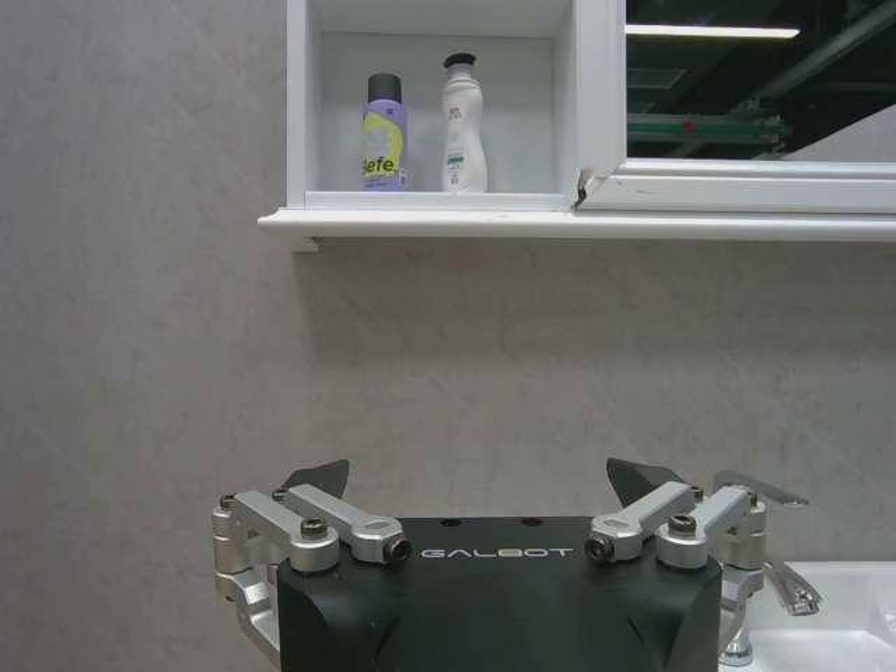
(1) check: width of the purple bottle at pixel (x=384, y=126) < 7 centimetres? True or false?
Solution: True
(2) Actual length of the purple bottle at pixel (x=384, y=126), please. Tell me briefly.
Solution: Looks like 11.9 centimetres.
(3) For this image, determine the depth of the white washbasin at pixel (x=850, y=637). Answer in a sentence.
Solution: Its depth is about 60.3 centimetres.
